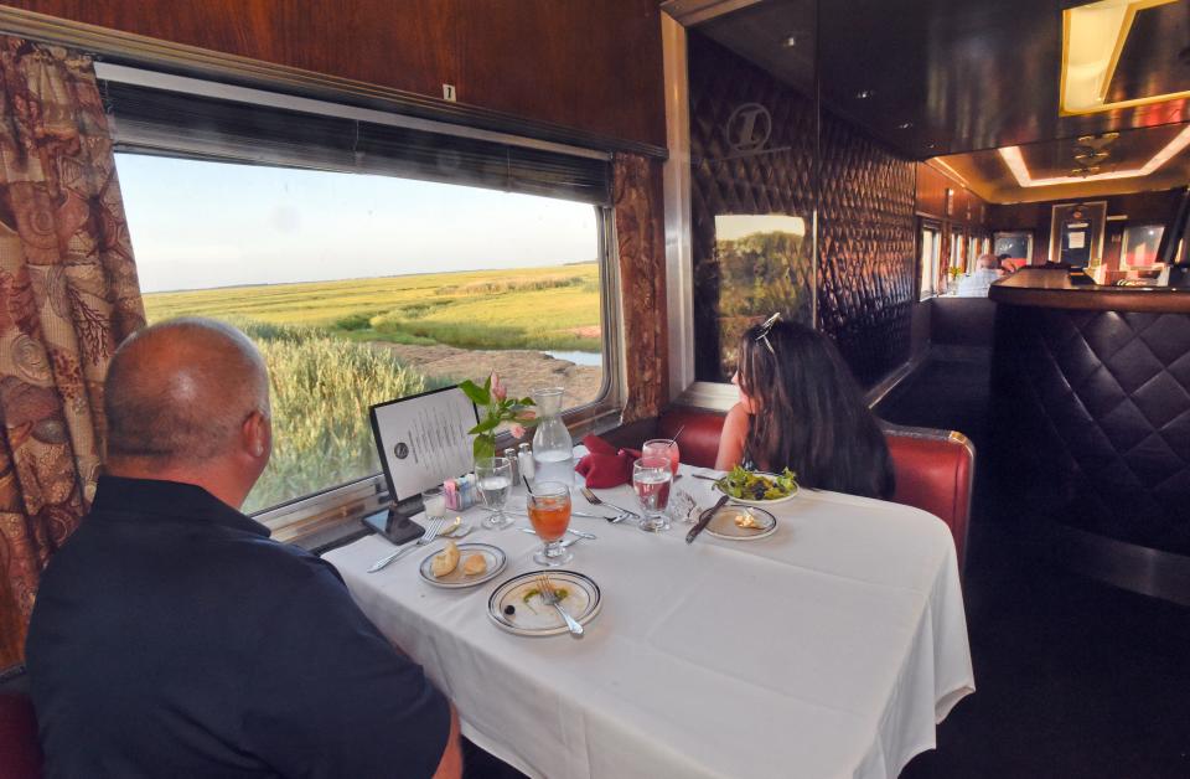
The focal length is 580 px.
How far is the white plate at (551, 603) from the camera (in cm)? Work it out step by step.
Edges: (487, 603), (601, 603)
True span across the view ≈ 21.4 cm
Apparent span = 601 - 487 = 114 px
Depth = focal length * true span / apparent span = 580 * 21.4 / 114 = 108.9 cm
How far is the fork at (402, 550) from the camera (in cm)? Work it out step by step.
Edges: (372, 572), (444, 519)
True span across the view ≈ 22.9 cm
Apparent span = sqrt((444 - 372)^2 + (572 - 519)^2) = 89 px
Depth = focal length * true span / apparent span = 580 * 22.9 / 89 = 149.2 cm
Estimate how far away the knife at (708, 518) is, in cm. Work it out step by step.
Edges: (725, 494), (686, 543)
True span across the view ≈ 14.6 cm
Apparent span = sqrt((725 - 686)^2 + (543 - 494)^2) = 63 px
Depth = focal length * true span / apparent span = 580 * 14.6 / 63 = 134.4 cm
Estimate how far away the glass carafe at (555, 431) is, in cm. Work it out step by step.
Edges: (547, 388), (555, 482)
True span across the view ≈ 28.8 cm
Apparent span = sqrt((555 - 547)^2 + (482 - 388)^2) = 94 px
Depth = focal length * true span / apparent span = 580 * 28.8 / 94 = 177.7 cm
